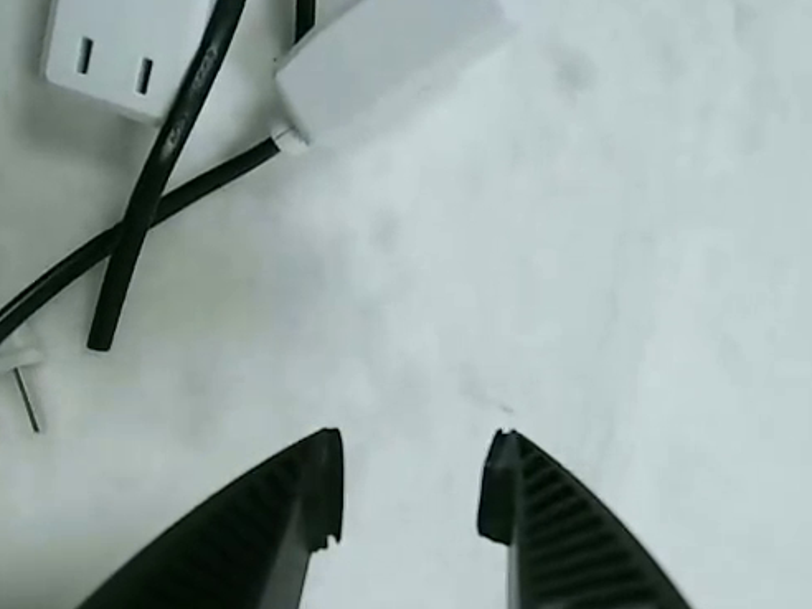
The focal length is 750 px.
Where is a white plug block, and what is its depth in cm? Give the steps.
Location: (126, 23)
Endpoints: (49, 21), (197, 46)
Apparent size = √((197 - 49)² + (46 - 21)²) = 150 px
True size ≈ 3.0 cm
Distance = focal length × true size / apparent size = 750 × 3.0 / 150 = 15.0 cm
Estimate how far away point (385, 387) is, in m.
0.182
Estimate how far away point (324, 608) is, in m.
0.187
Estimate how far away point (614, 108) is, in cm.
17.7
